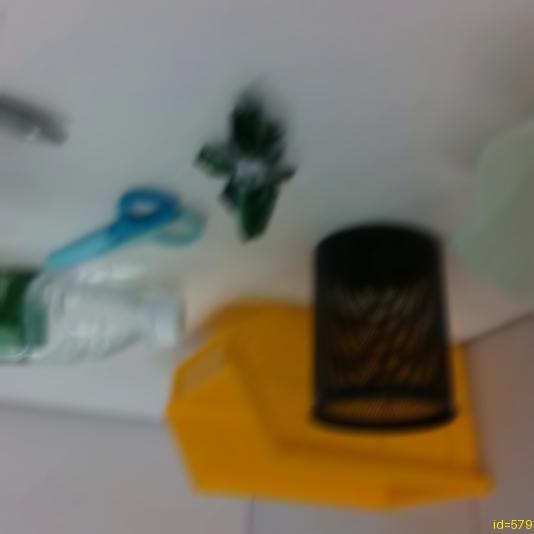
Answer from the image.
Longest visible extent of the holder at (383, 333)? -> 5.0 inches
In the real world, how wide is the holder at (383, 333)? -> 2.9 inches
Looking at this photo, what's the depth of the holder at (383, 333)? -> 14.0 inches
